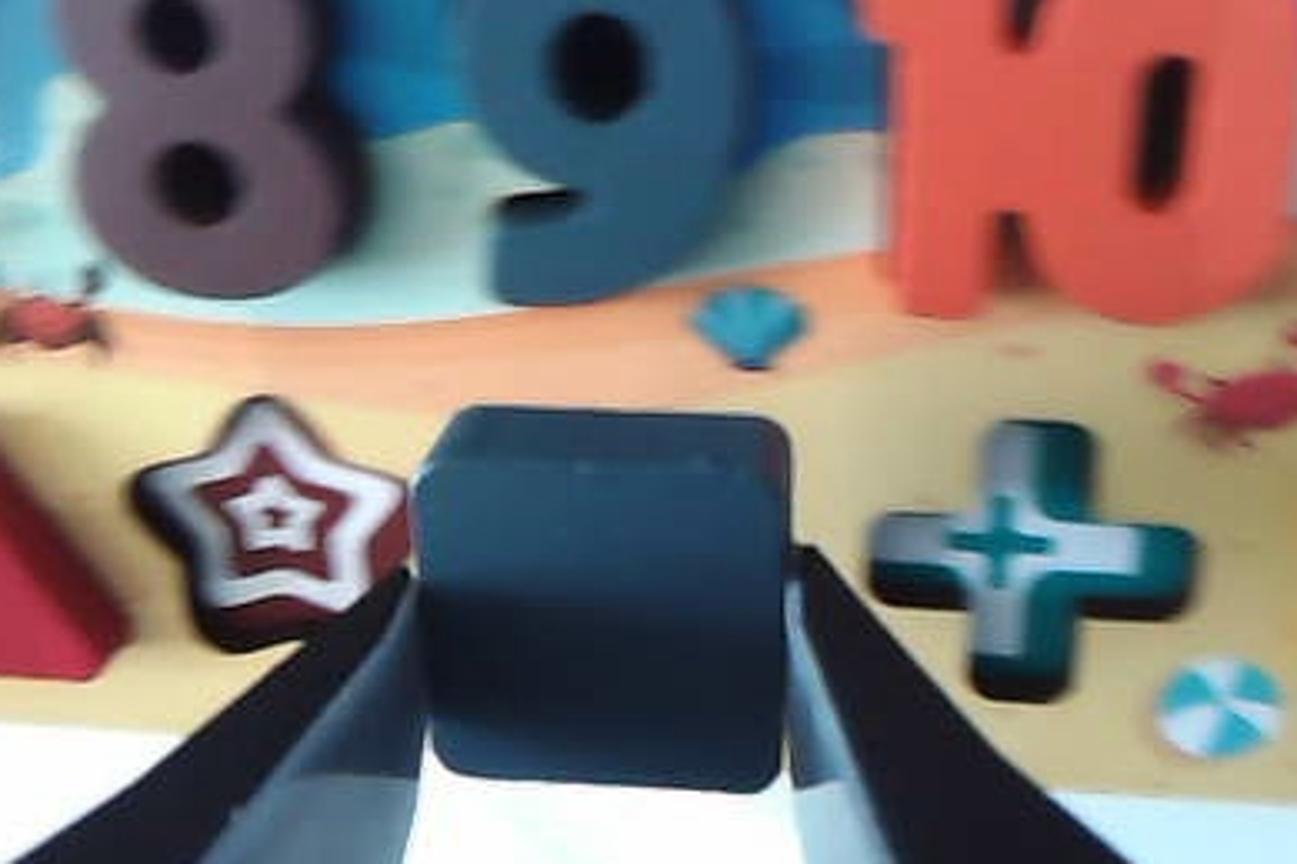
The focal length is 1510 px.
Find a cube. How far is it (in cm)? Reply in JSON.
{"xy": [598, 538], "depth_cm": 12.4}
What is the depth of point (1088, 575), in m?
0.164
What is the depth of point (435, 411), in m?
0.160
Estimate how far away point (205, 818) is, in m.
0.084
